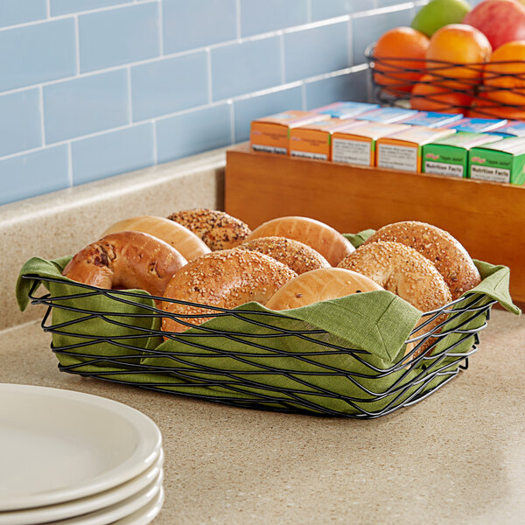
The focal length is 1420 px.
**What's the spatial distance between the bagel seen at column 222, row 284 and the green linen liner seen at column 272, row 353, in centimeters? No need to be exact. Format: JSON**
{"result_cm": 7}

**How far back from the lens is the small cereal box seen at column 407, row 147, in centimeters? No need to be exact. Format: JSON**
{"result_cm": 134}

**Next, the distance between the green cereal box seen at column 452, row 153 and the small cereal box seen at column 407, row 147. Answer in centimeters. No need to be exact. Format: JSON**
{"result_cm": 5}

